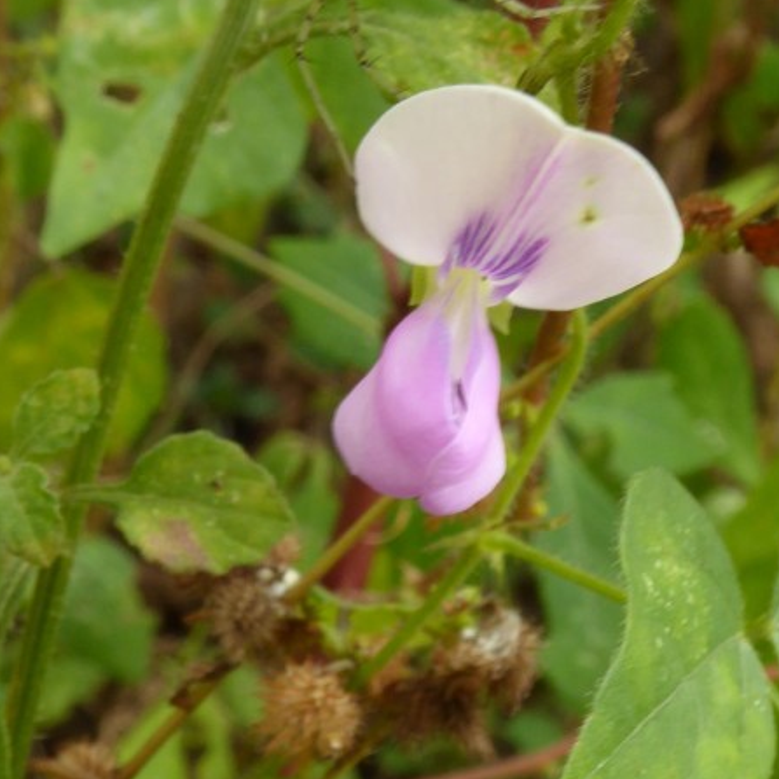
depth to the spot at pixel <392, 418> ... 0.258 metres
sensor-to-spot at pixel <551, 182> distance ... 0.254 metres
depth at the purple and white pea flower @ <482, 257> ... 0.266 metres
